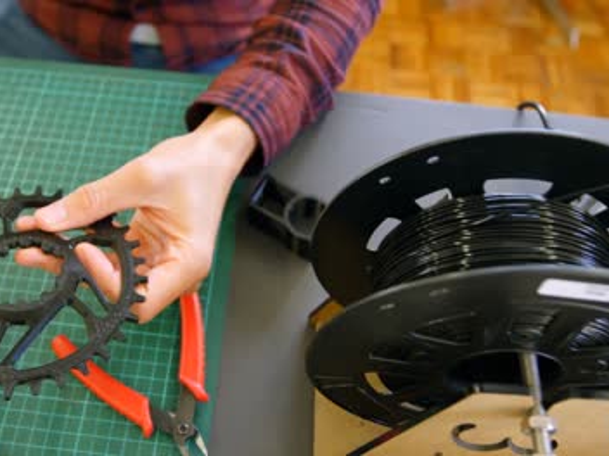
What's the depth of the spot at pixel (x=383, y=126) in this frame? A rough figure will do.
73 cm
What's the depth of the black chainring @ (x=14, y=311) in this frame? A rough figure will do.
58 cm
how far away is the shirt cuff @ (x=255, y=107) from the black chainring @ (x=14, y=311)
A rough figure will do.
20 cm
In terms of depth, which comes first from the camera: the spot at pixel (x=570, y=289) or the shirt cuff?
The spot at pixel (x=570, y=289)
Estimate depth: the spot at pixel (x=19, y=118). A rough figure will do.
76 cm
